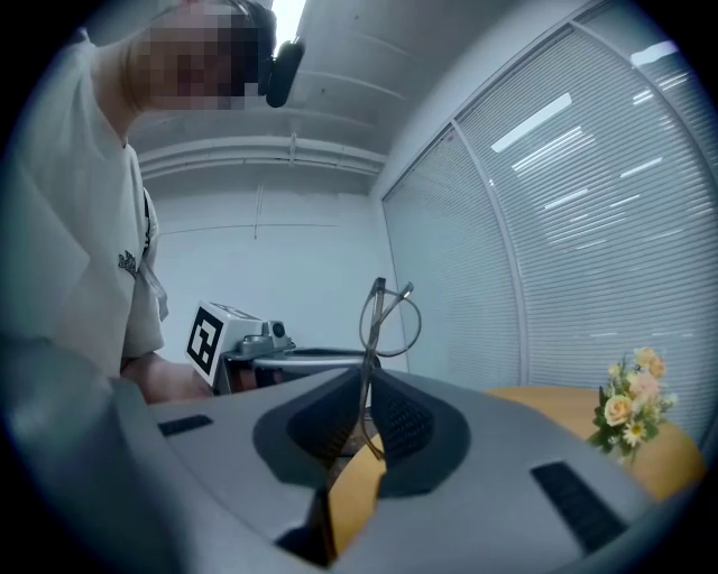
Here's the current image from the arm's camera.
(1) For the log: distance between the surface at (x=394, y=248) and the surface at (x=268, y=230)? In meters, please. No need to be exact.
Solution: 1.27 m
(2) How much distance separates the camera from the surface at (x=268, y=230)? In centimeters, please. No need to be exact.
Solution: 152 cm
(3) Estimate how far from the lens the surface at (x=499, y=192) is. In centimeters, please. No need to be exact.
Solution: 68 cm
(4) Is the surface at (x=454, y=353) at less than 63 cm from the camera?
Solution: No
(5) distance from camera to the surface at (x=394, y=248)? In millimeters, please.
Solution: 1620 mm
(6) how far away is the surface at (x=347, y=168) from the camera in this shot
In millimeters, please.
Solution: 1587 mm
